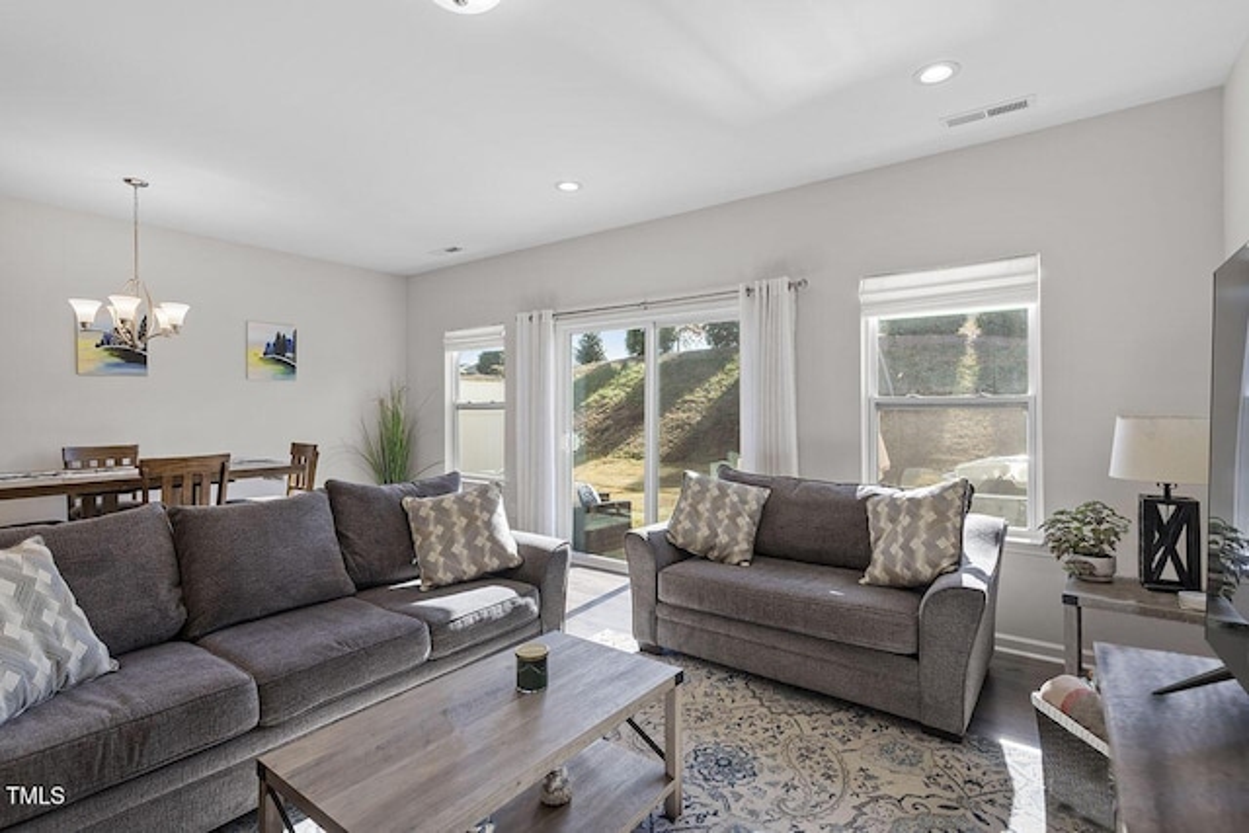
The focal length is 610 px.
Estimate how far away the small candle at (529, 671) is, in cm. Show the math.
Opposite edges: (531, 642), (531, 693)
Actual size ≈ 14.8 cm
Apparent size = 693 - 642 = 51 px
Distance from the camera = focal length × actual size / apparent size = 610 × 14.8 / 51 = 177.0 cm
